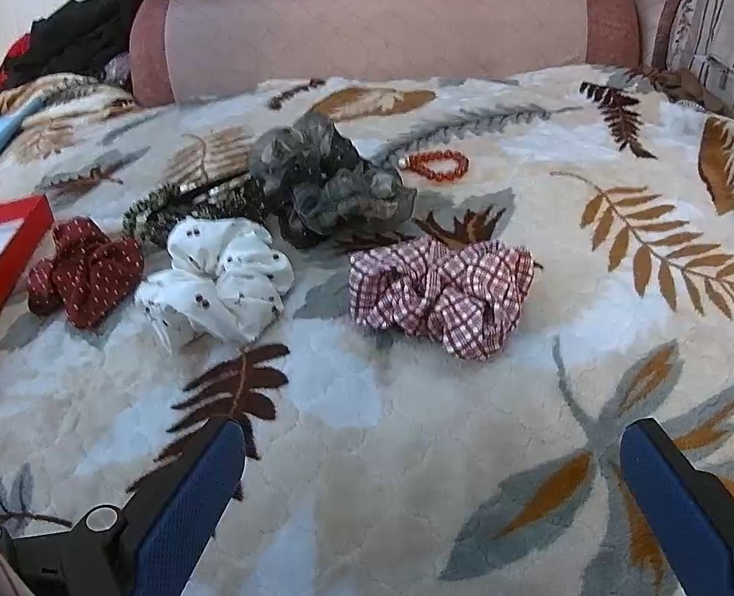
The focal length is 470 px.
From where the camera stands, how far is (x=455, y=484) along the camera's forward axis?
0.558 ft

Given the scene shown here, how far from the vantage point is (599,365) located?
0.666 ft

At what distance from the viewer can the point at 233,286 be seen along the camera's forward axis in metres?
0.243

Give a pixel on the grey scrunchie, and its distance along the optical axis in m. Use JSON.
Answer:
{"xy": [324, 187], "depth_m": 0.275}

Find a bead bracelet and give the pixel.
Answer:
(437, 163)

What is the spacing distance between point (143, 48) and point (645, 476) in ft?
2.633

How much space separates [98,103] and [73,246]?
0.503 metres

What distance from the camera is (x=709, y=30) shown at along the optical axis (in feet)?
1.374

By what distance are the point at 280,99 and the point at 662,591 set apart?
1.923 feet

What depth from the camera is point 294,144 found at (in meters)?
0.295

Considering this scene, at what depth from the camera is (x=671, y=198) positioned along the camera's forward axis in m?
0.310

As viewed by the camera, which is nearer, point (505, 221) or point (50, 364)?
point (50, 364)

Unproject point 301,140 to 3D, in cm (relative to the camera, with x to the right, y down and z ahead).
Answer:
(-4.5, -10.4, 29.9)

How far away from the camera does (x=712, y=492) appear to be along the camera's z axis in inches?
2.59

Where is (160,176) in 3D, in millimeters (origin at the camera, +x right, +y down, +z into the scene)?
(-199, -112, 406)

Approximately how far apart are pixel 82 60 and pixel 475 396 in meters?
0.869

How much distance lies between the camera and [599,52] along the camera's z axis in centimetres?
54.9

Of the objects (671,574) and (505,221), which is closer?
(671,574)

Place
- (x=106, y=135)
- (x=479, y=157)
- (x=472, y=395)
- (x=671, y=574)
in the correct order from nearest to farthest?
(x=671, y=574) < (x=472, y=395) < (x=479, y=157) < (x=106, y=135)
